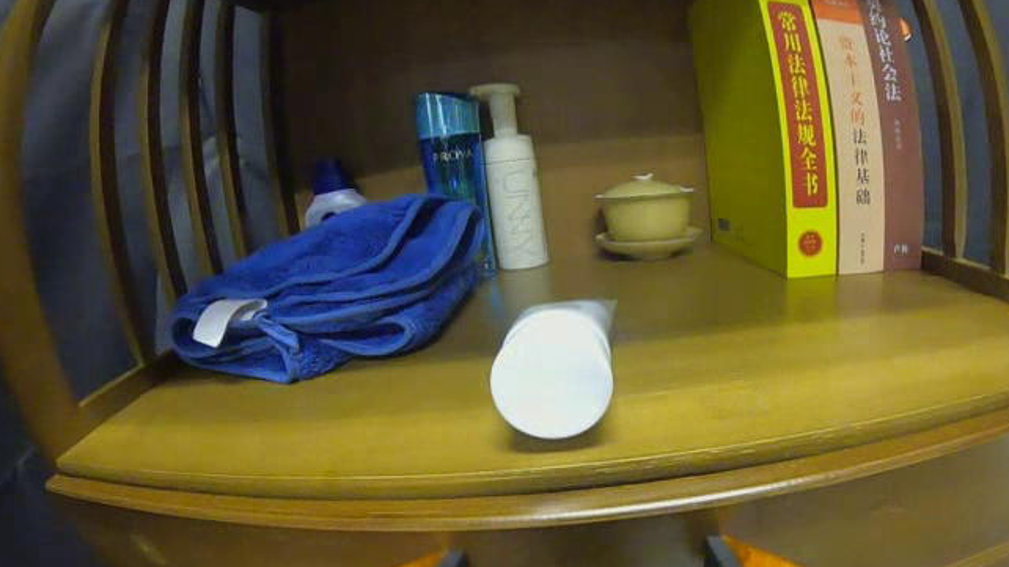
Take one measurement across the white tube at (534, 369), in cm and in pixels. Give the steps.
True size: about 3.6 cm
Edge pixels: (491, 369), (612, 371)
Apparent size = sqrt((612 - 491)^2 + (371 - 369)^2) = 121 px
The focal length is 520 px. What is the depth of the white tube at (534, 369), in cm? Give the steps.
Distance = focal length * true size / apparent size = 520 * 3.6 / 121 = 15.5 cm
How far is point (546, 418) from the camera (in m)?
0.154
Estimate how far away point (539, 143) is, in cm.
43.5
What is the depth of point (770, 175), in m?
0.315
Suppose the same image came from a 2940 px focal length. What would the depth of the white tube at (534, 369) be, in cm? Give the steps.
Distance = focal length * true size / apparent size = 2940 * 3.6 / 121 = 87.5 cm
